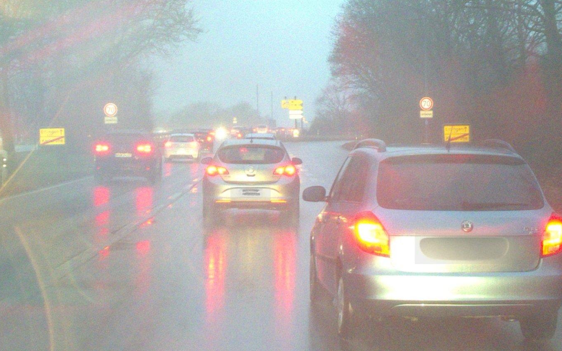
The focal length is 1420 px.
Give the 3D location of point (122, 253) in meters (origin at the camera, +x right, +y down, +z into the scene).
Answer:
(-5.65, 2.75, 50.70)

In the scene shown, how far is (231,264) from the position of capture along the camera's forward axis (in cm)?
2489

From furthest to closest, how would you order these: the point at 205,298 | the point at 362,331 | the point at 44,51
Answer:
the point at 44,51 > the point at 205,298 > the point at 362,331

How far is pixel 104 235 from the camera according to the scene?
5072cm

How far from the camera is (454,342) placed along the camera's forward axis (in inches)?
365

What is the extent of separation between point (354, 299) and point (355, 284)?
13 cm

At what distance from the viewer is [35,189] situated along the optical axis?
50.4 meters

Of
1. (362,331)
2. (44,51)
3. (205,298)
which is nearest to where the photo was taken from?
(362,331)

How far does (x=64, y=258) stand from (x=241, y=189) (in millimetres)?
26874

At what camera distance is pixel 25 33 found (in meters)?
50.2

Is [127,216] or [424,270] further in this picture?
[127,216]

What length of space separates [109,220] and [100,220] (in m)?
0.35

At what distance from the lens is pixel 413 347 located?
9296mm

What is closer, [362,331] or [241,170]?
[362,331]

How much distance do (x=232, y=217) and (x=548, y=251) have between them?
15610 millimetres

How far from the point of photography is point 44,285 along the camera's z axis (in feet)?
165

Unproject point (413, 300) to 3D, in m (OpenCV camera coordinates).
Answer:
(0.87, 0.82, 9.31)

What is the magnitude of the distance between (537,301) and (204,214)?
52.0ft

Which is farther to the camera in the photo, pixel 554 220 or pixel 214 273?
pixel 214 273

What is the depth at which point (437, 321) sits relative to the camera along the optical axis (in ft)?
30.6

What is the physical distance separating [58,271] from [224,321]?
26.7 meters

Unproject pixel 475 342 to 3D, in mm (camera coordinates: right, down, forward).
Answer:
(1275, 1091, 9333)

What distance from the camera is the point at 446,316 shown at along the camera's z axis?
9273 mm
